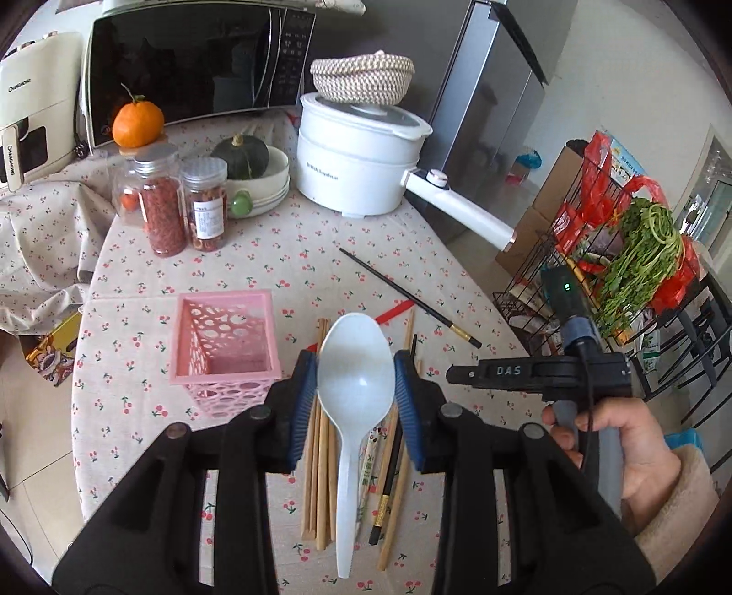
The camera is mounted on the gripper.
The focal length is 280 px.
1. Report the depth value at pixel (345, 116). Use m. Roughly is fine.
approx. 0.35 m
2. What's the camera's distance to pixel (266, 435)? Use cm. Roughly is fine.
approx. 7 cm
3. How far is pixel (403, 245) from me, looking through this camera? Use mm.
approx. 470 mm
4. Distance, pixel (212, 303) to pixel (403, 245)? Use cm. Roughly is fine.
approx. 34 cm
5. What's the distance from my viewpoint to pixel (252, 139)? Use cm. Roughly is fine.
approx. 39 cm
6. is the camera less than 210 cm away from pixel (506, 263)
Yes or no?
yes
